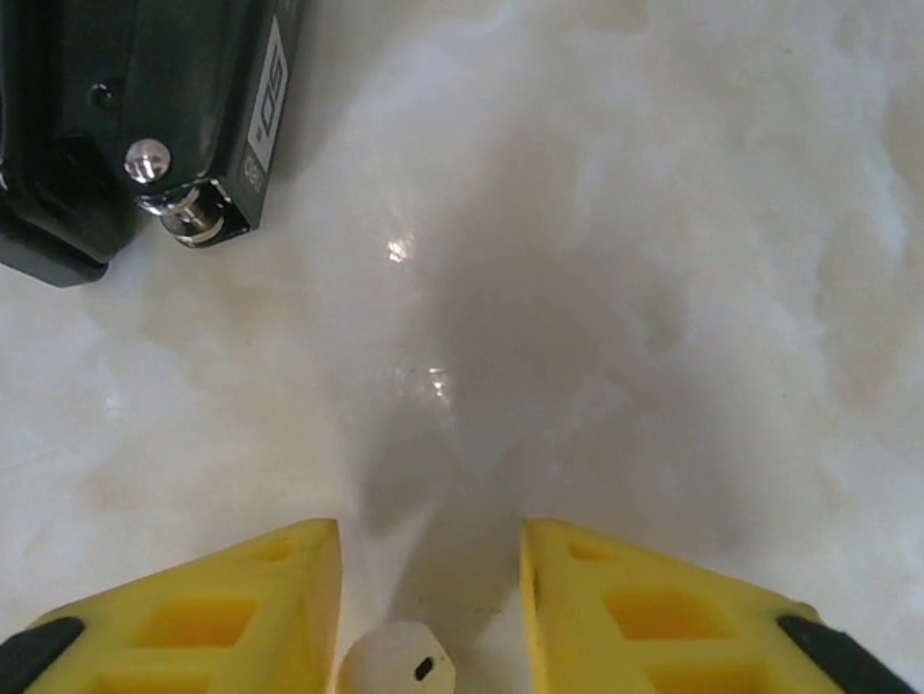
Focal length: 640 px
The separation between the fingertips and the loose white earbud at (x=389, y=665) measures 0.6 in.
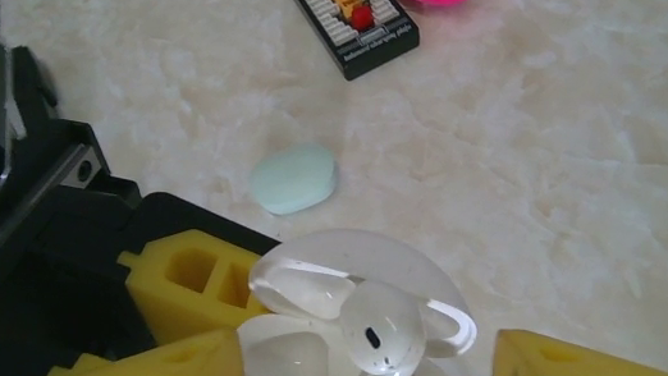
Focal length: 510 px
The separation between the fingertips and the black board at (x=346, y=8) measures 13.6 in.
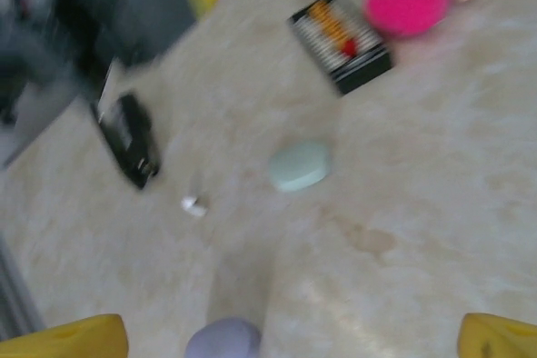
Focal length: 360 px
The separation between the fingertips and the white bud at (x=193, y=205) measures 11.8 in.
